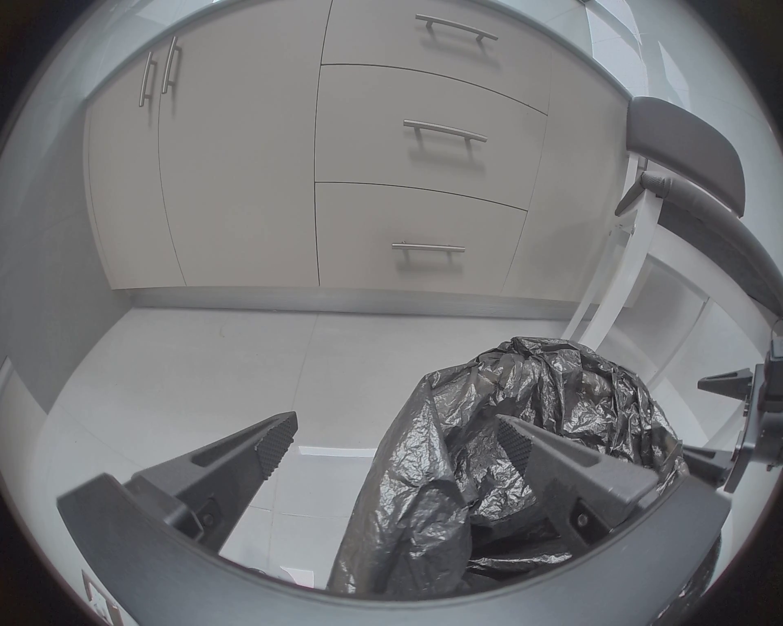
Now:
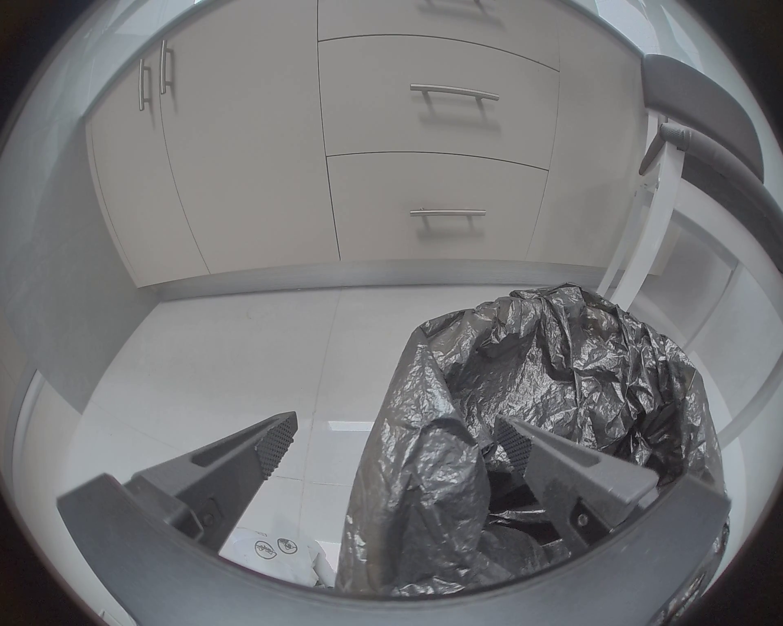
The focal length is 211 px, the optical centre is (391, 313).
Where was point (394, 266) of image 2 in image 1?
[372, 295]
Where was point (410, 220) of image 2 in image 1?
[391, 252]
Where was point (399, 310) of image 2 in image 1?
[375, 339]
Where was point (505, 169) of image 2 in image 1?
[486, 208]
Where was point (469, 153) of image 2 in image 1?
[453, 191]
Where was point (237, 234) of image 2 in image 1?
[217, 249]
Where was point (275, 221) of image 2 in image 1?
[258, 240]
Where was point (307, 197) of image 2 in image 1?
[292, 220]
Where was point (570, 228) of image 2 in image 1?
[545, 266]
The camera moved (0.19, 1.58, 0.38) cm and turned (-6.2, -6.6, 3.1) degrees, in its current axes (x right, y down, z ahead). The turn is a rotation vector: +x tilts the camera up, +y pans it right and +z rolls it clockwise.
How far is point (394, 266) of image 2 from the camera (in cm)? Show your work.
Same point in image 1: (372, 295)
Lens distortion: small
With the camera's turn undone = (372, 295) rotated by (6.2, 6.6, -3.1) degrees = (395, 272)
Parallax in y = 272 - 266 = 6 px, too small to triangulate
Depth ~ 53.4 cm
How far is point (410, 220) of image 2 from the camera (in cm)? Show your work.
Same point in image 1: (391, 252)
Lens distortion: small
With the camera's turn undone = (391, 252) rotated by (6.2, 6.6, -3.1) degrees = (412, 225)
Parallax in y = 225 - 220 = 5 px, too small to triangulate
Depth ~ 40.9 cm
